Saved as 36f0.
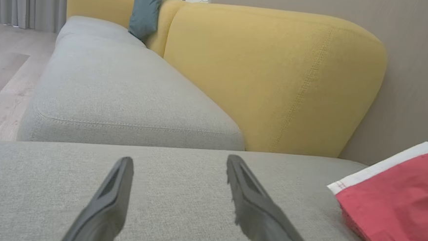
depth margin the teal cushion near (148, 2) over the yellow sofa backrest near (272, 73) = 947mm.
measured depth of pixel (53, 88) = 528mm.
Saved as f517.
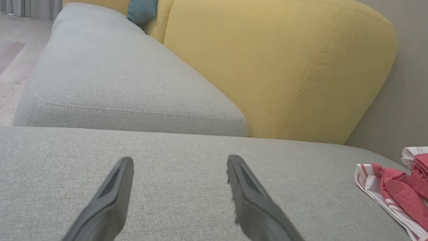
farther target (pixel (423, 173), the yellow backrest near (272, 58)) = The yellow backrest near (272, 58).
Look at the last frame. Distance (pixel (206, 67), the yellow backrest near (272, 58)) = 338mm.
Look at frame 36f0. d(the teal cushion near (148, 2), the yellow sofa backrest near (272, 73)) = 1309mm.
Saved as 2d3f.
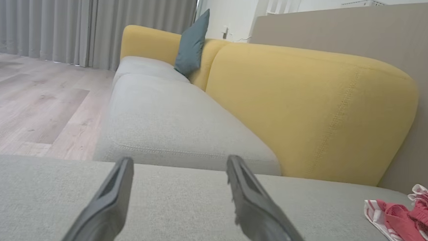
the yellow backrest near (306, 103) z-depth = 793mm.
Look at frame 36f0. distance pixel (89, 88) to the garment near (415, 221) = 623mm.
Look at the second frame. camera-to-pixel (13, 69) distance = 1253mm.
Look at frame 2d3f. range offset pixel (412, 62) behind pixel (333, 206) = 376mm.
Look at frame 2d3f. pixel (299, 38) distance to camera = 1404mm.
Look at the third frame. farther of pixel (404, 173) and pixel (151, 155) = Pixel (404, 173).
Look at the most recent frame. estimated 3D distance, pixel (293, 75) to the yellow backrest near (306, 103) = 135mm.
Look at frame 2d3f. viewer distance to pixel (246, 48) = 1349mm.
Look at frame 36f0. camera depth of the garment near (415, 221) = 273mm.
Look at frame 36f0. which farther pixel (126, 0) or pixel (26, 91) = Pixel (126, 0).
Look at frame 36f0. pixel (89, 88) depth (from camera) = 558mm.
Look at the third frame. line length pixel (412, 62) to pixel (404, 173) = 349mm.
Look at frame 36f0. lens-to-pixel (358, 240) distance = 308mm.
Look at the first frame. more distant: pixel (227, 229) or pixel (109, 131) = Pixel (109, 131).
